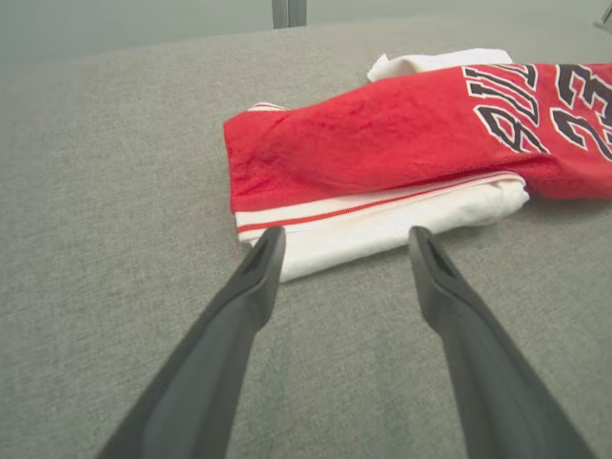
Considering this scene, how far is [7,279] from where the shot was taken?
16.3 cm

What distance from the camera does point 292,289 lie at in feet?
0.53

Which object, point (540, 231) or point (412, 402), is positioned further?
point (540, 231)

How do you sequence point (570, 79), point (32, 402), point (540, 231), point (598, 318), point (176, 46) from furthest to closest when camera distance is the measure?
point (176, 46) → point (570, 79) → point (540, 231) → point (598, 318) → point (32, 402)

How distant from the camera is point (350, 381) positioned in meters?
0.14

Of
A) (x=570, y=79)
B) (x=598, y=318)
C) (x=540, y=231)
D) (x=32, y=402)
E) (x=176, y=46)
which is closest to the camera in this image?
(x=32, y=402)

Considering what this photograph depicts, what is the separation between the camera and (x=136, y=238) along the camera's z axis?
176 millimetres

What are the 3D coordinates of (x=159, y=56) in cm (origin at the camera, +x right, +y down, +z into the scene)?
(-14.3, -17.0, 30.7)

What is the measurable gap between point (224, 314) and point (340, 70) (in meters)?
0.27

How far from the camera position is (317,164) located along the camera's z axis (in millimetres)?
167

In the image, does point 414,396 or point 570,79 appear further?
point 570,79

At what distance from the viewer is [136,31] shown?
0.55m

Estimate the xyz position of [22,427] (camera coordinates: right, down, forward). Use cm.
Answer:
(-11.5, 8.0, 13.0)

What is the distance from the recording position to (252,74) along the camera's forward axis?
0.907 ft

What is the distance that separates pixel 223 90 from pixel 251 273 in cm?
22.2

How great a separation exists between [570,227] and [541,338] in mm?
85

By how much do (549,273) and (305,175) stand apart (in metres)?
0.15

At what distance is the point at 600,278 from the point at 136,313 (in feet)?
0.86

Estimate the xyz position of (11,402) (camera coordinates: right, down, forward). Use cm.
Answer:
(-12.3, 7.2, 13.4)

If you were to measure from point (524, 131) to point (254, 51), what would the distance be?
258mm

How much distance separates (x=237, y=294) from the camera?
0.08m

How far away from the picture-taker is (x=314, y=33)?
34.5 cm

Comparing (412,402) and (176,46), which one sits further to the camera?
(176,46)
